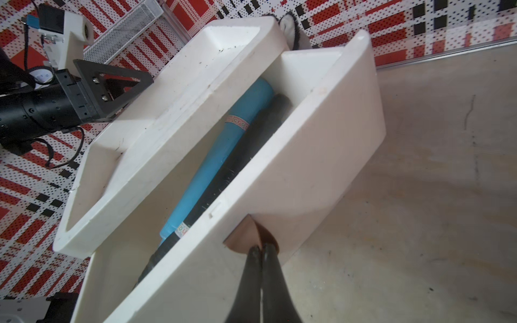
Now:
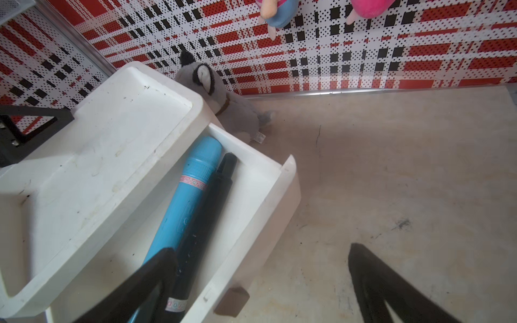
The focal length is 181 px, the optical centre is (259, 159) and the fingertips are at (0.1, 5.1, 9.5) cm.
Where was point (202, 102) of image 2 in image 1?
[273, 23]
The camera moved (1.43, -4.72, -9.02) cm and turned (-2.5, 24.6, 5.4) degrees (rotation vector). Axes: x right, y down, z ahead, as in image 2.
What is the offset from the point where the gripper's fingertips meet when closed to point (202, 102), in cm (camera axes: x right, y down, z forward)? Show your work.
Match in image 1: (273, 23)
Lens distortion: small
With the camera's turn undone = (273, 23) rotated by (2.5, -24.6, -5.4) degrees = (176, 2)
Shift in y = 2 - 102 = -100 px
Pixels from centre = 2 - 159 = -157 px
Depth = (focal length * move down - pixels from centre * move ahead) / shift = (181 * (-4.72) - (-157) * (-9.02)) / (-100) = (-854.32 - 1416.14) / (-100) = -2270.46 / (-100) = 22.7 cm
Right of the camera: about -7.2 cm
Down from the camera: about -6.6 cm
From the fingertips = (right, down, depth) - fingertips = (-7.2, -6.6, 22.7) - (0.1, 5.1, 9.5) = (-7.3, -11.7, 13.2) cm
Would closing now pinch that exact spot? no
